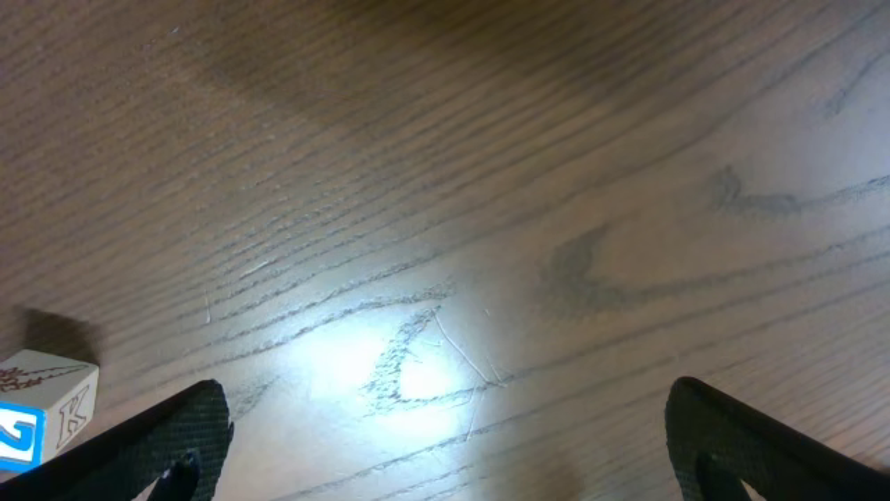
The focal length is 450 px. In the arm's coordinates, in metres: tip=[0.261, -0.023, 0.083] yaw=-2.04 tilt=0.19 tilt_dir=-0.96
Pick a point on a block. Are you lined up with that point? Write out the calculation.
Block: pixel (47, 382)
Spot straight below the gripper: (420, 273)
Error right in the image ~ -0.143 m
Error up in the image ~ -0.036 m
Image right, in the arm's axes = (cos(yaw), sin(yaw)) = (cos(-2.04), sin(-2.04)) = (-0.452, -0.892)
Image up, in the arm's axes = (-sin(yaw), cos(yaw)) = (0.892, -0.452)
Move = error right * image right + error up * image up = -0.143 * (-0.452, -0.892) + (-0.036) * (0.892, -0.452) = (0.033, 0.144) m
Target = tip + move = (0.261, -0.023) + (0.033, 0.144) = (0.294, 0.121) m
Distance to move = sqrt(0.033**2 + 0.144**2) = 0.148 m
Lined up (within 0.02 m)? 0.148 >= 0.02, so no
